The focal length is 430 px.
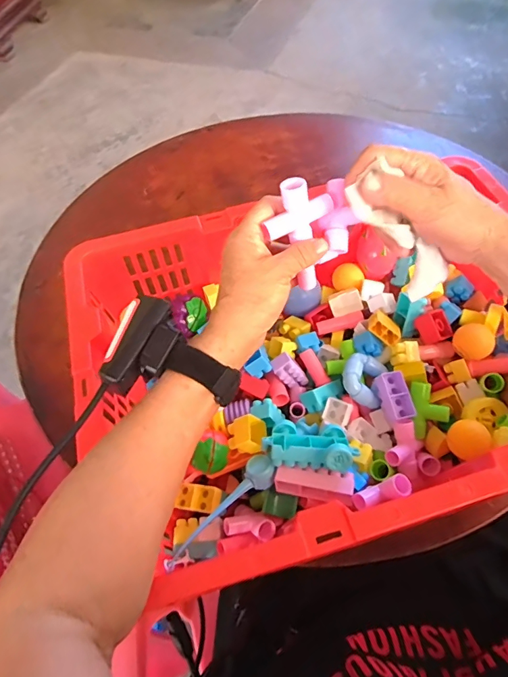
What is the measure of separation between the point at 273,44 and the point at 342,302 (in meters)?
2.104

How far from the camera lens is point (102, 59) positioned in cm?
196.9

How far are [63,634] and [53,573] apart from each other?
3.0cm

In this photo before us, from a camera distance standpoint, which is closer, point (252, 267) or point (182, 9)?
point (252, 267)

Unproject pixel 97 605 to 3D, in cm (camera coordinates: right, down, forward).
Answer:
(-8.7, 14.9, 24.2)

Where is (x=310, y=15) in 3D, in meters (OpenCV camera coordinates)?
(0.283, -1.620, 2.173)

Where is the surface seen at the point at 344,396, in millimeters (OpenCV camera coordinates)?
(96, 62, 460)

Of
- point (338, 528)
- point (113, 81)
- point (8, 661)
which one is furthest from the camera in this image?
point (113, 81)

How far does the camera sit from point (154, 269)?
1.620ft

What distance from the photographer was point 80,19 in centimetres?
226.8

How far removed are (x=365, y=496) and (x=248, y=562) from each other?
0.455 feet

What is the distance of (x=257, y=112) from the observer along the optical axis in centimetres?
181.1

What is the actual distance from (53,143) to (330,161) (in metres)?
1.343

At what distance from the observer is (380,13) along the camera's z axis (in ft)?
6.847

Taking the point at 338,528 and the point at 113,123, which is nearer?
the point at 338,528

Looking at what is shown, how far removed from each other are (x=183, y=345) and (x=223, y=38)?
2.239 m

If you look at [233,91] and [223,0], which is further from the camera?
[223,0]

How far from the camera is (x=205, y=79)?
5.929 feet

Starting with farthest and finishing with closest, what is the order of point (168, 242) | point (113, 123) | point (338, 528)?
point (113, 123)
point (168, 242)
point (338, 528)

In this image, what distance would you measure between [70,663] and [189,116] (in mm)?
1964

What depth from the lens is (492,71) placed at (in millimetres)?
1756

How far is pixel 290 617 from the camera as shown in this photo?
389 millimetres

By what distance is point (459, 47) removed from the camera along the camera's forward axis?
189.1cm
